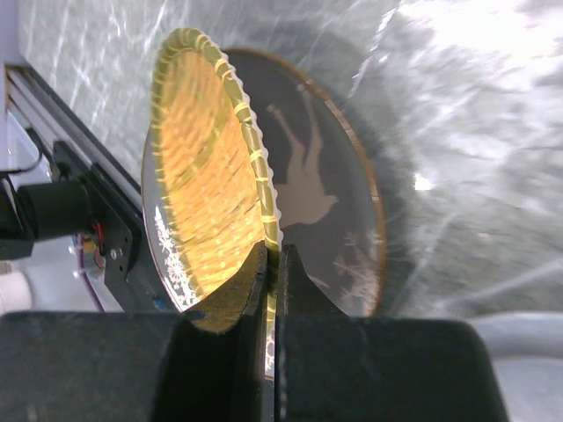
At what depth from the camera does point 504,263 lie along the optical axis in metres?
0.15

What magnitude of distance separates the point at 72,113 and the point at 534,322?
0.47 m

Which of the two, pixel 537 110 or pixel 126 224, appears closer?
pixel 537 110

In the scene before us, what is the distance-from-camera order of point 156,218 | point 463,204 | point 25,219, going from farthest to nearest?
point 25,219
point 156,218
point 463,204

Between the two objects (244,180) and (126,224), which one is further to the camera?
(126,224)

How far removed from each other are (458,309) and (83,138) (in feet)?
1.39

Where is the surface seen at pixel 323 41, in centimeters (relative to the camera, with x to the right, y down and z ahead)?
(1.9, -9.2, 18.8)

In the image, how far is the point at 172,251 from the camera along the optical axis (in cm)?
28.6

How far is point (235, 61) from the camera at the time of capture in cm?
19.9

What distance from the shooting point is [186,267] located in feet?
0.85

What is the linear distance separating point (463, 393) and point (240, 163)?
0.580 feet

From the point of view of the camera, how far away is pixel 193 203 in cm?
24.0

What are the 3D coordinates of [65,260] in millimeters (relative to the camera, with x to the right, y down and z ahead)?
(-328, 76, 503)

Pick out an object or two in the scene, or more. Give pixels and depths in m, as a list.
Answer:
- deer plate (325, 193): 0.189 m

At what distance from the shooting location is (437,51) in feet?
0.50

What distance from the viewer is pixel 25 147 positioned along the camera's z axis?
0.52 meters

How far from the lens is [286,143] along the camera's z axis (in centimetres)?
20.1

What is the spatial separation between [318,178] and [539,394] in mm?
128
